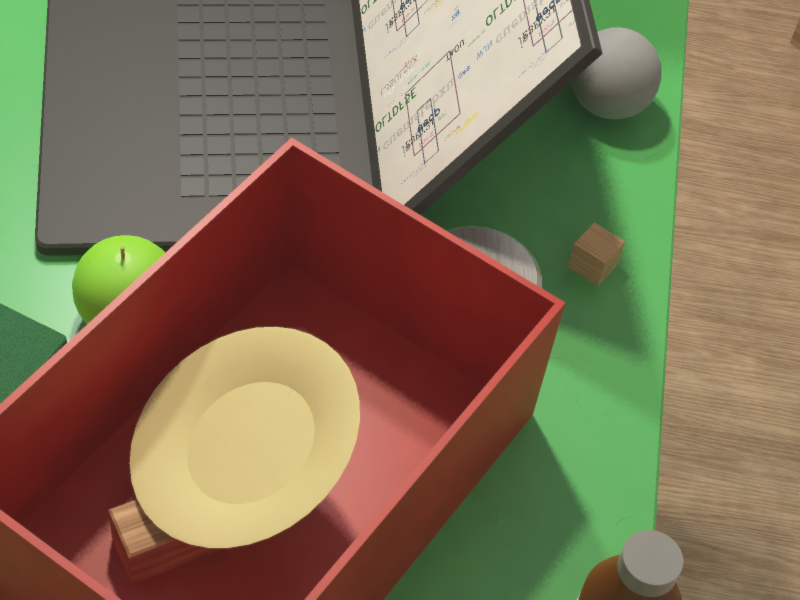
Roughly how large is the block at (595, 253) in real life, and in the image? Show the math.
True size ~ 3.5 cm
Opposite edges: (582, 275), (609, 232)
Size in the image = sqrt((609 - 582)**2 + (275 - 232)**2) = 51 px
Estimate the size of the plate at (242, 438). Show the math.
True size ~ 14.0 cm
Opposite edges: (156, 525), (332, 349)
Size in the image = sqrt((332 - 156)**2 + (525 - 349)**2) = 249 px
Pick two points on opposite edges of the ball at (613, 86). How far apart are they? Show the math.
True size ~ 6.5 cm
Opposite edges: (599, 115), (641, 35)
Size in the image = sqrt((641 - 599)**2 + (115 - 35)**2) = 90 px
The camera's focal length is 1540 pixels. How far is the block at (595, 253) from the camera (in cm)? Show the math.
Distance from the camera = focal length * true size / size in the image = 1540 * 3.5 / 51 = 105.7 cm
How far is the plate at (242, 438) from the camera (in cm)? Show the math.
Distance from the camera = focal length * true size / size in the image = 1540 * 14.0 / 249 = 86.6 cm
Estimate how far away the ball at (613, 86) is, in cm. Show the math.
Distance from the camera = focal length * true size / size in the image = 1540 * 6.5 / 90 = 111.2 cm
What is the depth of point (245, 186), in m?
0.919
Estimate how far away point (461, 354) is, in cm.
97.9
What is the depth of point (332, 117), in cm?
110.6
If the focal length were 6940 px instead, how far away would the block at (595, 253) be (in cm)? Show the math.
Distance from the camera = focal length * true size / size in the image = 6940 * 3.5 / 51 = 476.3 cm
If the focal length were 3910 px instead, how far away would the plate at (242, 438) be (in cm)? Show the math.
Distance from the camera = focal length * true size / size in the image = 3910 * 14.0 / 249 = 219.8 cm
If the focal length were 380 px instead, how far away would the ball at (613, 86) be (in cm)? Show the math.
Distance from the camera = focal length * true size / size in the image = 380 * 6.5 / 90 = 27.4 cm
